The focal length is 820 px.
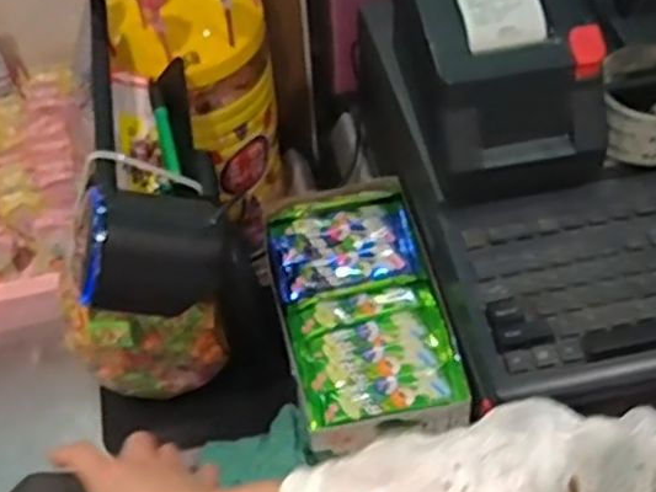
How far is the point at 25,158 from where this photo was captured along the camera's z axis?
726mm

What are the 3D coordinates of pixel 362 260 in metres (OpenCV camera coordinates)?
(0.028, 0.014, 0.685)

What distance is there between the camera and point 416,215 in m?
0.708

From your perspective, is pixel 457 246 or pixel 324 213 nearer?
pixel 457 246

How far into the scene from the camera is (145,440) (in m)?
0.526

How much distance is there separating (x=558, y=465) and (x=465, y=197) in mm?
310

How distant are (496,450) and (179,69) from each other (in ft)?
1.233

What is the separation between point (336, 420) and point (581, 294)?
0.200 m

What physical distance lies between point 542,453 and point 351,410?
258 mm

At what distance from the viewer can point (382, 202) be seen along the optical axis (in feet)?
2.369

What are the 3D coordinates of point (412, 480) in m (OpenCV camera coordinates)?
(0.040, 0.110, 0.371)

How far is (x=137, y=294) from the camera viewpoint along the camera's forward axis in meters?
0.487

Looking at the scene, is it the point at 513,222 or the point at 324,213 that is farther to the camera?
the point at 324,213

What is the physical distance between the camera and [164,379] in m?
0.651

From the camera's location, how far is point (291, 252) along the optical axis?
698mm

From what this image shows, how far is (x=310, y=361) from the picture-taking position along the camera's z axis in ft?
2.054

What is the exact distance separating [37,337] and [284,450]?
305 millimetres

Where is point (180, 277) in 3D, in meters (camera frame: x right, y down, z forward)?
(-0.089, 0.020, 0.493)

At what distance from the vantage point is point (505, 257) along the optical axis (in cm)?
61.8

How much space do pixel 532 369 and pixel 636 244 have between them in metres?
0.138
